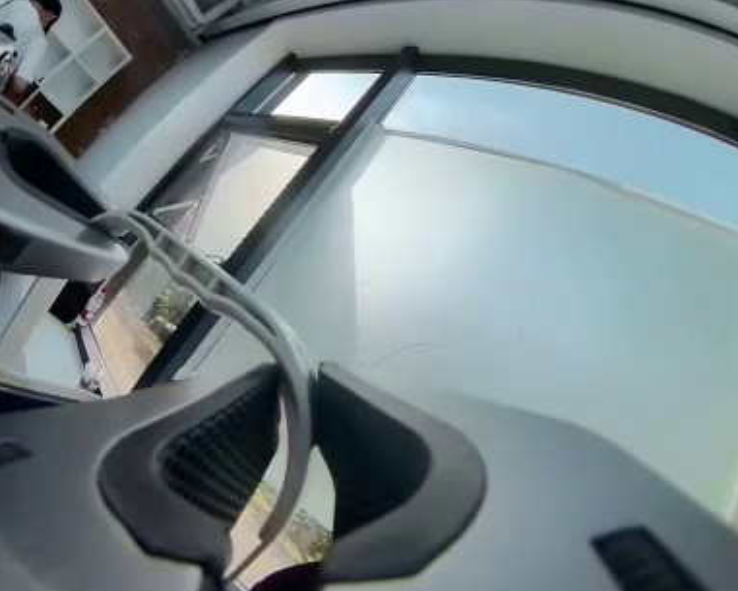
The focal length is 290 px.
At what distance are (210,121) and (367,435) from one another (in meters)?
1.87

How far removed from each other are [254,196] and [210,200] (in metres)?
0.34

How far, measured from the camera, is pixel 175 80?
1.41 metres

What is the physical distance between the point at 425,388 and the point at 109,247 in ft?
2.45

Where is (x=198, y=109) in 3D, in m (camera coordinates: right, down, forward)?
(-0.945, -1.028, 1.238)

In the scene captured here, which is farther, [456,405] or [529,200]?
[529,200]

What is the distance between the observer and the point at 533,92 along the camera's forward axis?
3.413 ft

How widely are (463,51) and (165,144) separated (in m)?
1.66

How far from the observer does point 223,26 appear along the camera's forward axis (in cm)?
155.4

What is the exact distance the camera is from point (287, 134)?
3.977 feet

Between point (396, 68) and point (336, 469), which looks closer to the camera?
point (336, 469)

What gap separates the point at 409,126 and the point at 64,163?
1.27m

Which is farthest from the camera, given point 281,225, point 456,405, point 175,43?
point 175,43

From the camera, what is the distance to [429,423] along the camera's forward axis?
0.08 metres

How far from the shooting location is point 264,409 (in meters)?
0.10

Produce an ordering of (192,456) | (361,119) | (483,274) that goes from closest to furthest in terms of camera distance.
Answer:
(192,456)
(483,274)
(361,119)

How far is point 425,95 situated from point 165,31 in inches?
93.01

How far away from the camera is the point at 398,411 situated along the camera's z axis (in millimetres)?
82

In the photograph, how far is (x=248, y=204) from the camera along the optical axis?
4.092ft

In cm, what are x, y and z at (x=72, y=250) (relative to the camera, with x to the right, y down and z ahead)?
(-13.6, -1.3, 9.3)

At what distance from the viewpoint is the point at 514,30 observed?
0.91 m

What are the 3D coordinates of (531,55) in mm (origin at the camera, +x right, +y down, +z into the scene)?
(799, -1006, 992)

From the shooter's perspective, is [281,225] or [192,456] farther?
[281,225]
